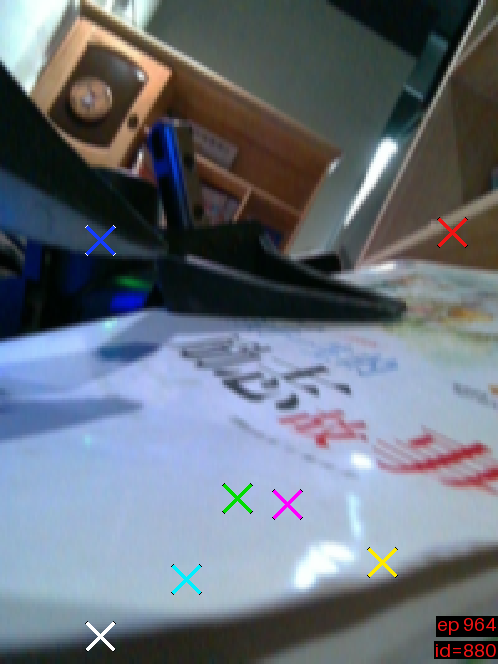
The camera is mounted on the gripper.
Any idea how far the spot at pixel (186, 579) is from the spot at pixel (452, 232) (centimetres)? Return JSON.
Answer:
{"estimate_cm": 36.6}
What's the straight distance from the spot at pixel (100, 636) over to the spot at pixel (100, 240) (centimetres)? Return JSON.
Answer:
{"estimate_cm": 7.4}
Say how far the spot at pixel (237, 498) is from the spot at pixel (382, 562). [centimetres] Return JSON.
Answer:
{"estimate_cm": 2.5}
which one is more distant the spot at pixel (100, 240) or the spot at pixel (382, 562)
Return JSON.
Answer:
{"estimate": "spot at pixel (100, 240)"}
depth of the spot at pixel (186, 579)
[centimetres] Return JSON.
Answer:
{"estimate_cm": 5.9}
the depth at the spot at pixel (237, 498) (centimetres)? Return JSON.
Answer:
{"estimate_cm": 7.1}
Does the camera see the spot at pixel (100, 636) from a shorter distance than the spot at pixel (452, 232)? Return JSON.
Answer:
{"estimate": true}
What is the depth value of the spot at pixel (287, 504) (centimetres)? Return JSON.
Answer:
{"estimate_cm": 7.0}
